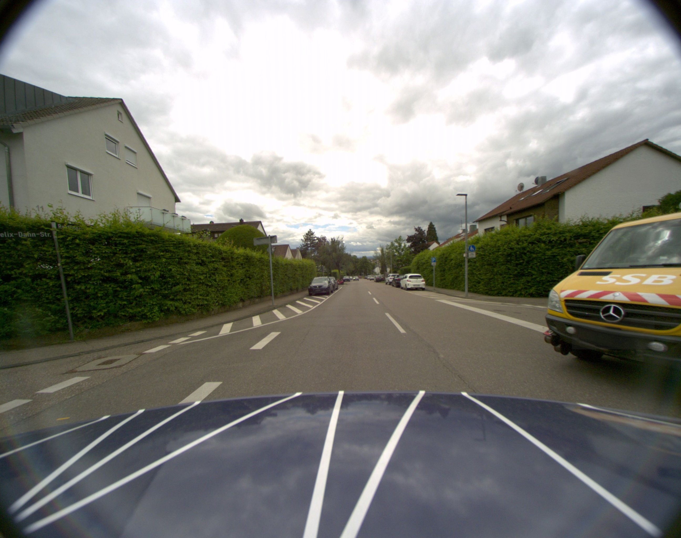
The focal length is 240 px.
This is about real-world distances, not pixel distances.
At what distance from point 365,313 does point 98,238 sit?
8676 mm

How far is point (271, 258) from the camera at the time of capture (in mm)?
15723

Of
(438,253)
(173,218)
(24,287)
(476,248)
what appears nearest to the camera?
(24,287)

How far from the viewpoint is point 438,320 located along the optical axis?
8.09m

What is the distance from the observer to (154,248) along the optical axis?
23.2 ft

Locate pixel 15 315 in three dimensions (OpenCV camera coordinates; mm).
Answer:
(-7161, 960, 5254)

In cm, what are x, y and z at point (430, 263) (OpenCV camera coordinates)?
(925, -90, 2506)

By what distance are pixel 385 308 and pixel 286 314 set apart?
15.0ft

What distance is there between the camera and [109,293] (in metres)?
6.24

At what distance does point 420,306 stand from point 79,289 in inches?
479

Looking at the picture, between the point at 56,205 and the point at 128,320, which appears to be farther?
the point at 56,205

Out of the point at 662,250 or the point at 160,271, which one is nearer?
the point at 662,250

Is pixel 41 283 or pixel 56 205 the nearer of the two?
pixel 41 283

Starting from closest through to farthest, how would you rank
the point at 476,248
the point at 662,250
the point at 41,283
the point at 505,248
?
the point at 662,250
the point at 41,283
the point at 505,248
the point at 476,248

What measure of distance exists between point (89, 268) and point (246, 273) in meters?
6.33

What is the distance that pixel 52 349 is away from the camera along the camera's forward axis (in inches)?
220

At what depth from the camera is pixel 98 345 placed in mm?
6005

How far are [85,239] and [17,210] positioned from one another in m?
8.11

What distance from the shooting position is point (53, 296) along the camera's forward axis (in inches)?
220

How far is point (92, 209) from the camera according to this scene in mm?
12640

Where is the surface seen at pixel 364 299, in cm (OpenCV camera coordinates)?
(151, 186, 1591)

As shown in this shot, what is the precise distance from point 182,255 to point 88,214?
30.8 feet

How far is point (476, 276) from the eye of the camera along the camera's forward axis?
16.0 metres
